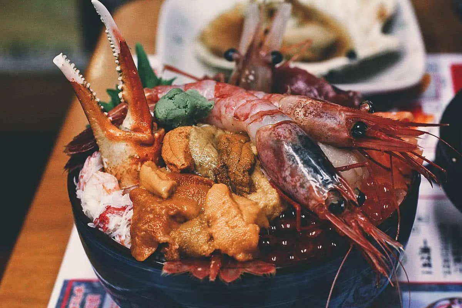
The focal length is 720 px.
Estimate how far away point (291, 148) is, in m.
0.269
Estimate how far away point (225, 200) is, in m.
0.258
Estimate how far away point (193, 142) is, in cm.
28.0
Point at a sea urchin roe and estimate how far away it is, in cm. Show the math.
Position in the image: (164, 213)
Endpoints: (131, 243), (203, 178)
Apparent size = √((203 - 131)² + (243 - 178)²) = 97 px
True size ≈ 3.5 cm
Distance = focal length × true size / apparent size = 720 × 3.5 / 97 = 26.0 cm
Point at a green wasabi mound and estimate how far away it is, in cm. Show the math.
Position in the image: (182, 108)
Endpoints: (154, 111), (213, 104)
Apparent size = √((213 - 154)² + (111 - 104)²) = 59 px
True size ≈ 2.4 cm
Distance = focal length × true size / apparent size = 720 × 2.4 / 59 = 29.3 cm
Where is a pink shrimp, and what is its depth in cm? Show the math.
Position in the image: (291, 161)
Endpoints: (196, 82), (400, 246)
Apparent size = √((400 - 196)² + (246 - 82)²) = 262 px
True size ≈ 9.7 cm
Distance = focal length × true size / apparent size = 720 × 9.7 / 262 = 26.7 cm
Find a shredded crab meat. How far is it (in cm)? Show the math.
Position in the image: (104, 201)
Endpoints: (87, 158), (128, 247)
Apparent size = √((128 - 87)² + (247 - 158)²) = 98 px
True size ≈ 3.8 cm
Distance = focal length × true size / apparent size = 720 × 3.8 / 98 = 27.9 cm
